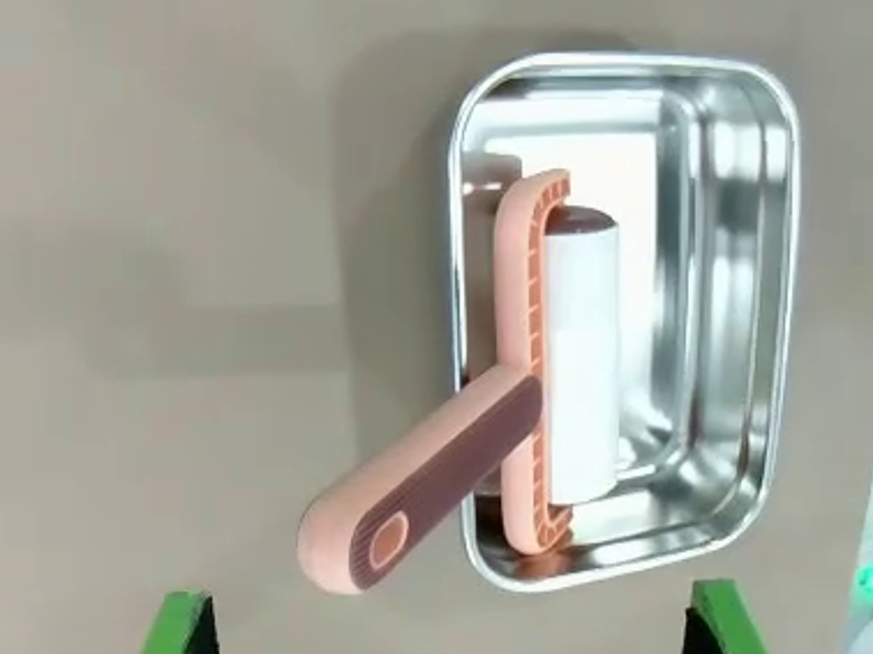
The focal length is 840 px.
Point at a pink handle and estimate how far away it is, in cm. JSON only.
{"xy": [366, 523], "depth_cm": 18.6}
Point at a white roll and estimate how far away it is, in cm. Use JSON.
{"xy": [583, 257], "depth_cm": 27.2}
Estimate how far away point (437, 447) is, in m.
0.216
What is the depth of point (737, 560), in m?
0.396
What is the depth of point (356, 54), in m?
0.276
